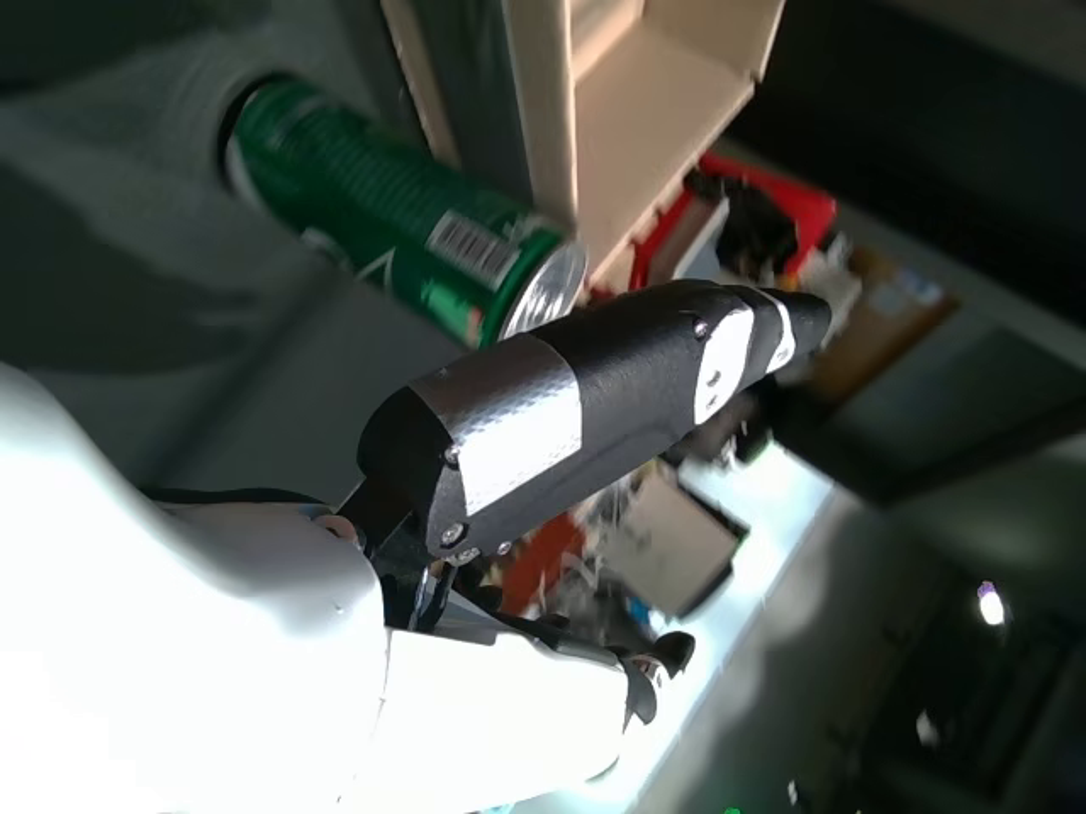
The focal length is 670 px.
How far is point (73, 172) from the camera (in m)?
0.201
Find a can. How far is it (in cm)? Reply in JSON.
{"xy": [465, 255], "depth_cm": 21.4}
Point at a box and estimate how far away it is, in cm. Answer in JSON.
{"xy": [589, 68], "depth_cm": 41.8}
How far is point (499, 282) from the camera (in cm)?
21.1
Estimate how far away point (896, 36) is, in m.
2.343
